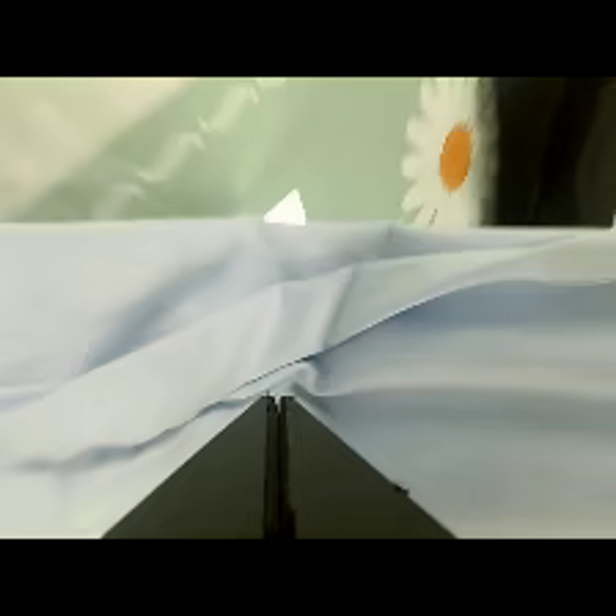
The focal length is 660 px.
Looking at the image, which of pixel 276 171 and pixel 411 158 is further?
pixel 411 158

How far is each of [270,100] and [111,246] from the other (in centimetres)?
9.6

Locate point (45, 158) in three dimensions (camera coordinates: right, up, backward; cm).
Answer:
(-7.9, 5.3, -21.7)

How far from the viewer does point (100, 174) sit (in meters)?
0.23

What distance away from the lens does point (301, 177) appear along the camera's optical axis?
30.8 cm

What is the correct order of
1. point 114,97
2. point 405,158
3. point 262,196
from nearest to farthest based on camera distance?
point 114,97, point 262,196, point 405,158

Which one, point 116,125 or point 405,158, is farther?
point 405,158

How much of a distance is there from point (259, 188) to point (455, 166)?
0.554ft

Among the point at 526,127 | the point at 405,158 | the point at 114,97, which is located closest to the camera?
the point at 114,97

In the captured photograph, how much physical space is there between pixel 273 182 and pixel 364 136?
2.64 inches

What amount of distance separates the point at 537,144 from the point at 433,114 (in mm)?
147

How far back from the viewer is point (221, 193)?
0.903ft

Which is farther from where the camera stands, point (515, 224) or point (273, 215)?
point (515, 224)

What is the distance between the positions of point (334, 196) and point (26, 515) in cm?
19.9

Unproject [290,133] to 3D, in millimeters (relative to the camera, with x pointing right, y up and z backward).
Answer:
(1, 83, -295)

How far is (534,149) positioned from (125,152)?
0.35 metres

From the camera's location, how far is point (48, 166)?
21.8 centimetres

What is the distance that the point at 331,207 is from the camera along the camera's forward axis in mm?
330

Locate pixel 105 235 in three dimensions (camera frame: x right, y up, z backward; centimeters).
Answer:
(-6.6, 3.0, -24.0)

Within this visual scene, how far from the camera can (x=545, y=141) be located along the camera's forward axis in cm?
48.6

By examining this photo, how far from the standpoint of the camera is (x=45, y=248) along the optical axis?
0.22 meters

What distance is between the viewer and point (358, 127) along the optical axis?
1.082 ft

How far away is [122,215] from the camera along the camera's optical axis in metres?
0.24
